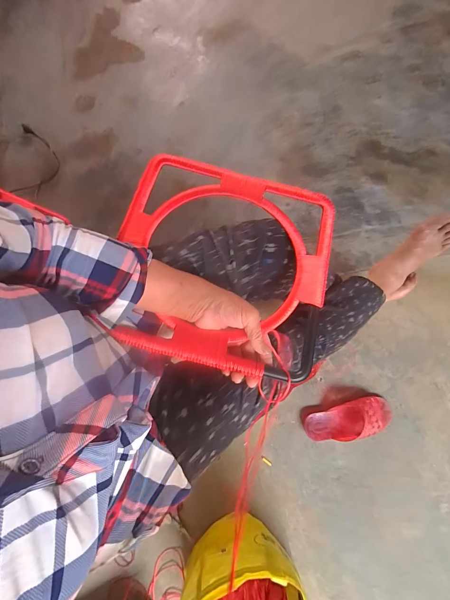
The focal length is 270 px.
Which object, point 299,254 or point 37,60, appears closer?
point 299,254

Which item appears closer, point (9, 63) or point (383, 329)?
point (383, 329)

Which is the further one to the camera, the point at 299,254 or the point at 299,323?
the point at 299,323

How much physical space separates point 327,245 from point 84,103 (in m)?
1.259

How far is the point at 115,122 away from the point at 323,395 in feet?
4.402

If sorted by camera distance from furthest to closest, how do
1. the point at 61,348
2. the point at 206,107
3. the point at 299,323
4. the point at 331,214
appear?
the point at 206,107, the point at 299,323, the point at 331,214, the point at 61,348

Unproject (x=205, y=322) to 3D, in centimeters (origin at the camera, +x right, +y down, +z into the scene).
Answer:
(-2.7, 3.2, 37.7)

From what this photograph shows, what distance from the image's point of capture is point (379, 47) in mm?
1156

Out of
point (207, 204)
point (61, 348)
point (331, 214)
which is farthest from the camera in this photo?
point (207, 204)

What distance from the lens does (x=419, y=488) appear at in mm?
667

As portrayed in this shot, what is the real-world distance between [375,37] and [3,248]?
1.677 meters

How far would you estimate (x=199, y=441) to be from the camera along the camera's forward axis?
13.99 inches

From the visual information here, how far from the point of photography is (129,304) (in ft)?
1.146

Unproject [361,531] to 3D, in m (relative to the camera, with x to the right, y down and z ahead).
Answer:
(0.324, 0.551, 0.633)

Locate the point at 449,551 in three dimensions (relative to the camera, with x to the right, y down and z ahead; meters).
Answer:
(0.529, 0.592, 0.628)

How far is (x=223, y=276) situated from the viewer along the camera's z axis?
0.415 meters

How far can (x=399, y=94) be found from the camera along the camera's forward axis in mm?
1113

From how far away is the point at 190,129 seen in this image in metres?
1.109

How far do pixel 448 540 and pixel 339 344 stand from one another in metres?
0.562

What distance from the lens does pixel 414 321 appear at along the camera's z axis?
2.591 feet

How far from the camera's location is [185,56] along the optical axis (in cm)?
116.3

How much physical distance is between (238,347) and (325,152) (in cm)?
96.9

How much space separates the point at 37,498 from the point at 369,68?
1659 millimetres
